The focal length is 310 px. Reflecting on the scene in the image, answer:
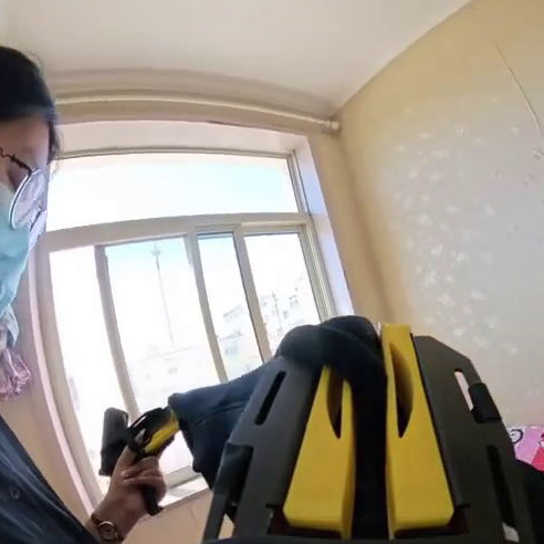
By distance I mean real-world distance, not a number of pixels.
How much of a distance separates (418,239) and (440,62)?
111.2cm

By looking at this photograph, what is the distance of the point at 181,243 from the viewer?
1.86 m

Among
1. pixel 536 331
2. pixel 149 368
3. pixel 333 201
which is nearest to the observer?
pixel 536 331

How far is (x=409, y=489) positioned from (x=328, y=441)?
0.92 inches

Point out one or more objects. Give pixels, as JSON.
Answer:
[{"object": "window", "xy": [178, 292]}]

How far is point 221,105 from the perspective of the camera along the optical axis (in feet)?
6.29

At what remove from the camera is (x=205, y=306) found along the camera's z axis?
1771 millimetres

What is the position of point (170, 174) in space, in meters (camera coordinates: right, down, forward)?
(-0.666, -0.632, 1.984)

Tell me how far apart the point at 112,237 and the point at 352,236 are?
4.952 ft

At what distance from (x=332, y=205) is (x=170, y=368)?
145.1 centimetres

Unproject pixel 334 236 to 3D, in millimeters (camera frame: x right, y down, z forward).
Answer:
(409, -246, 2070)

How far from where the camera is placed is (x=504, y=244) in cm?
126.4

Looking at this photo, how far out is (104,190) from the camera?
175.0cm

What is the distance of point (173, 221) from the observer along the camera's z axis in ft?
6.09

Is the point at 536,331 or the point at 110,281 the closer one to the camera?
the point at 536,331

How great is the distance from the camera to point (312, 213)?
2.24 m

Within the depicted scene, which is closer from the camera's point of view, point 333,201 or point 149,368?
point 149,368

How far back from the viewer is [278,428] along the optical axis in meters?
0.07
